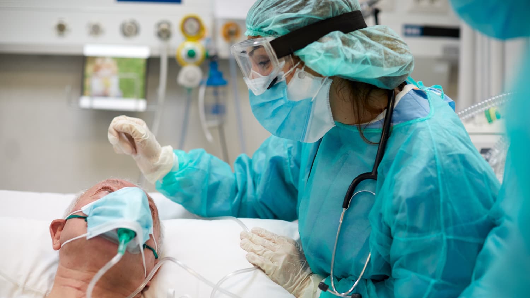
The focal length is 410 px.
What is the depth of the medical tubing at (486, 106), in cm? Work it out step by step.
Edges: (458, 116), (510, 94)
Physical span ≈ 24.3 cm
Apparent span = √((510 − 458)² + (116 − 94)²) = 56 px
Depth = focal length × physical span ÷ apparent span = 410 × 24.3 ÷ 56 = 177.9 cm
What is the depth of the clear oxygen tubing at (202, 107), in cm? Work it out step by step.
Edges: (203, 80), (210, 142)
Physical span ≈ 37.4 cm
Apparent span = √((210 − 203)² + (142 − 80)²) = 62 px
Depth = focal length × physical span ÷ apparent span = 410 × 37.4 ÷ 62 = 247.3 cm
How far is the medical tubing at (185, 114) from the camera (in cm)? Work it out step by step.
Edges: (189, 88), (181, 149)
Physical span ≈ 38.2 cm
Apparent span = √((189 − 181)² + (149 − 88)²) = 62 px
Depth = focal length × physical span ÷ apparent span = 410 × 38.2 ÷ 62 = 252.6 cm
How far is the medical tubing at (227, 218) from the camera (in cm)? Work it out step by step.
Edges: (198, 217), (249, 230)
Physical span ≈ 18.5 cm
Apparent span = √((249 − 198)² + (230 − 217)²) = 53 px
Depth = focal length × physical span ÷ apparent span = 410 × 18.5 ÷ 53 = 143.1 cm
